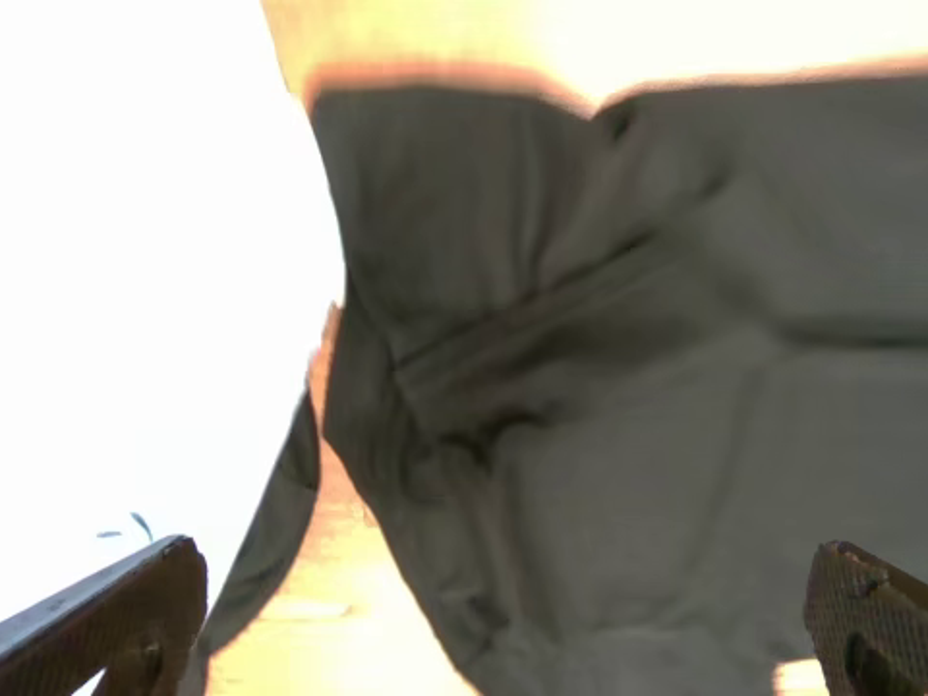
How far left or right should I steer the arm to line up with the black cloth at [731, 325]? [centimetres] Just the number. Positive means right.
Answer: +11.3
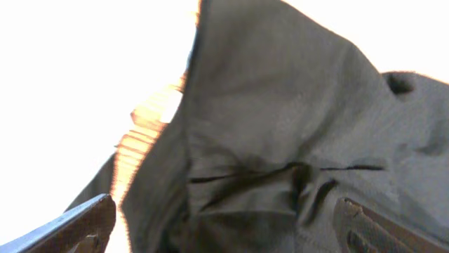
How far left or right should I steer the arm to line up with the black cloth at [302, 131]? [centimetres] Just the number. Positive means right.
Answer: +6.2
